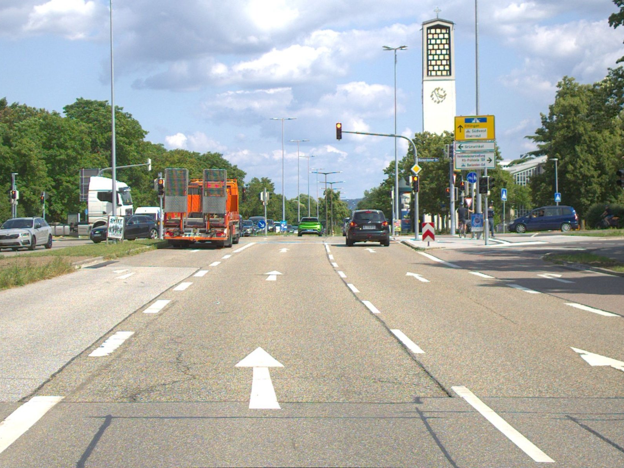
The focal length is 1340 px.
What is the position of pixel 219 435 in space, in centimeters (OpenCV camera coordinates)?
(-64, 139, 924)

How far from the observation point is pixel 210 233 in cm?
5310

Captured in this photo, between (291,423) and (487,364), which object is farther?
(487,364)

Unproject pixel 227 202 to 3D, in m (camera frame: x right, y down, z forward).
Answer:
(-3.33, -1.22, 52.85)

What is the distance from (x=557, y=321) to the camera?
1990cm

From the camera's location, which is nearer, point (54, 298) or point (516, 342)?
point (516, 342)

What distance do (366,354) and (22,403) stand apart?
494 cm

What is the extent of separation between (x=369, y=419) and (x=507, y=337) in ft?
23.7

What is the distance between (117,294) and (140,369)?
37.8 ft

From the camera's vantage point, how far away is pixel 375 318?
19944 millimetres

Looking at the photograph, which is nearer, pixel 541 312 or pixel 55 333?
pixel 55 333

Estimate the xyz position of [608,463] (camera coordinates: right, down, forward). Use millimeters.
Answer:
(1858, 1428, 8405)

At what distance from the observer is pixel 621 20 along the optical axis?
36753 mm

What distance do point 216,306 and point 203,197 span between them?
1567 inches

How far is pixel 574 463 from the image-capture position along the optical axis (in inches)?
329

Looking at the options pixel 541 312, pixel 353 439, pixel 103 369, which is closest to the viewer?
pixel 353 439

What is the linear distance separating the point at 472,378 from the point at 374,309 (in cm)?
880

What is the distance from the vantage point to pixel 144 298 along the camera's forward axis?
23.6 metres

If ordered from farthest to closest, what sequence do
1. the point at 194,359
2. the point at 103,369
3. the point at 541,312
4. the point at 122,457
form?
the point at 541,312 > the point at 194,359 > the point at 103,369 > the point at 122,457

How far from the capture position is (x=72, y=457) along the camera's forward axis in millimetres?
8299

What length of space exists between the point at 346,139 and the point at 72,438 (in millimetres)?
59019

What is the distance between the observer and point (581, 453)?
28.6ft

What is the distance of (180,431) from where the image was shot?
929 centimetres
